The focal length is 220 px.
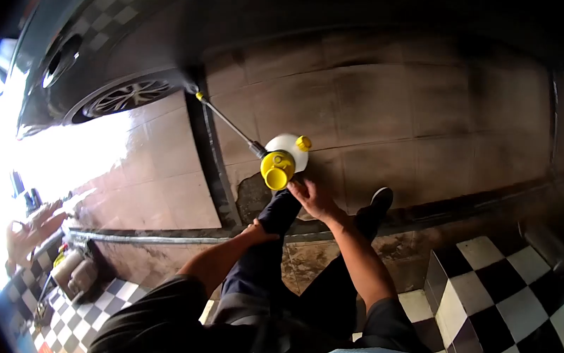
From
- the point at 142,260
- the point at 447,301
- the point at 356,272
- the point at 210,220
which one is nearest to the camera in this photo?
the point at 356,272

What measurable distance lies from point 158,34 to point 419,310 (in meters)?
2.184

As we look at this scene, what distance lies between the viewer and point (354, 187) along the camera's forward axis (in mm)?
1166

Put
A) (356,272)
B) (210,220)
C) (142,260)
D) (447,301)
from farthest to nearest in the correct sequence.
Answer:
(142,260) → (210,220) → (447,301) → (356,272)

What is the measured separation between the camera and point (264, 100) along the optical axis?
102.4 cm

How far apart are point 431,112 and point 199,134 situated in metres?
1.225

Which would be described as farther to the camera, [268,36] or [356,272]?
[268,36]

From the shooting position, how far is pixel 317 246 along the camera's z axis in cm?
123.0

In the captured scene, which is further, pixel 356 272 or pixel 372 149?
pixel 372 149

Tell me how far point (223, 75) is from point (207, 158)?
45.3 cm

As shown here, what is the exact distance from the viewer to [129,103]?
90.8 centimetres

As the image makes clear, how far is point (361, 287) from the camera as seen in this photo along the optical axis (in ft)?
1.307

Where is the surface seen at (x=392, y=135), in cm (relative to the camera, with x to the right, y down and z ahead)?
(53.6, -20.3, 95.2)

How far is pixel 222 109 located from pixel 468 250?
65.87 inches

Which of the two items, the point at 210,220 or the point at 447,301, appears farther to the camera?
the point at 210,220

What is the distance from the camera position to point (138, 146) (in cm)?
123.2

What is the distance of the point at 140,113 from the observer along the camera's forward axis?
1.147 metres

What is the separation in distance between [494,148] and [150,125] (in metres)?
2.067

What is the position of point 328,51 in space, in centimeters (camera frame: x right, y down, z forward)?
(21.0, -59.6, 89.5)

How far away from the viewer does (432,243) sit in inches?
42.68

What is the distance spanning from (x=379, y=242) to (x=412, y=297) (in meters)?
0.686

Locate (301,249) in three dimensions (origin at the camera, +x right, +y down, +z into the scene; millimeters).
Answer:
(111, 435, 1241)

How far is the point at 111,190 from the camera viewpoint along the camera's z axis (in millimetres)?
1462
